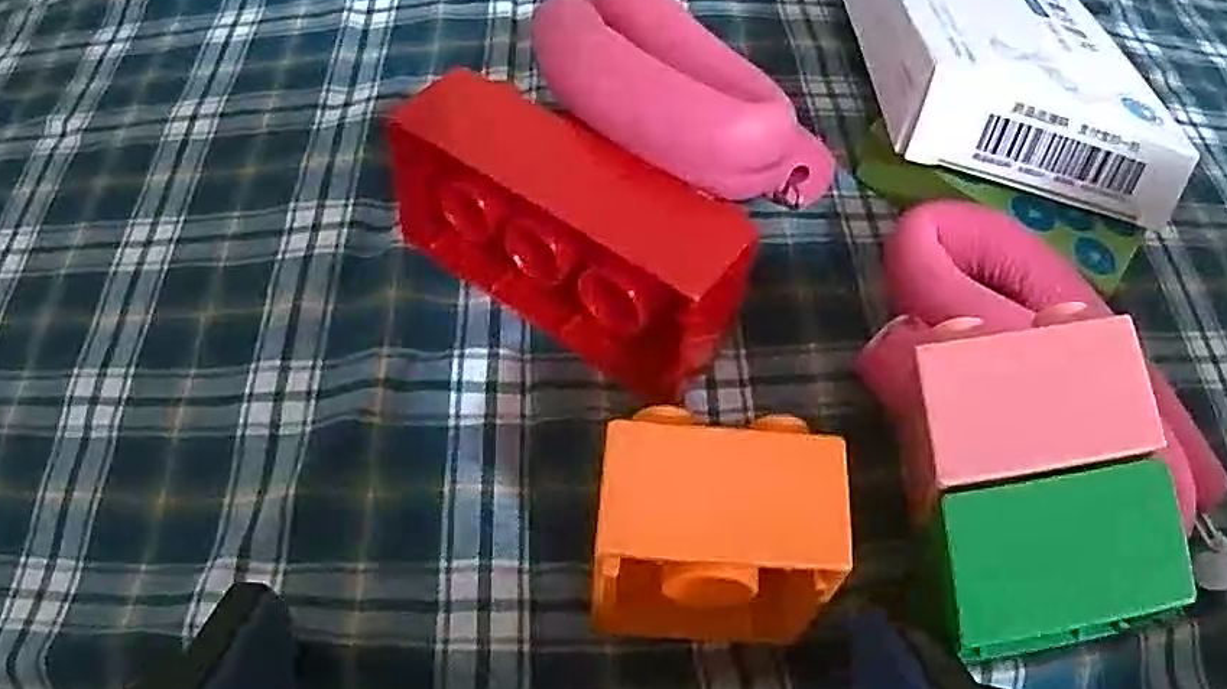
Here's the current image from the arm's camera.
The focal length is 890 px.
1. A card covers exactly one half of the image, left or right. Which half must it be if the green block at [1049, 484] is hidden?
right
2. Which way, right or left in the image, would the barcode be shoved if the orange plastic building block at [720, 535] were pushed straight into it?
right
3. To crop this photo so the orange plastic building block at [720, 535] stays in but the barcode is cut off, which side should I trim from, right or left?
right
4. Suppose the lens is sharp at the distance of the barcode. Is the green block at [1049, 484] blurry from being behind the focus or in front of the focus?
in front of the focus
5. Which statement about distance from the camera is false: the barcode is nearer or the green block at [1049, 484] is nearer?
the barcode is nearer
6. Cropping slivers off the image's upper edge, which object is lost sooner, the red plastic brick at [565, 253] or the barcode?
the barcode
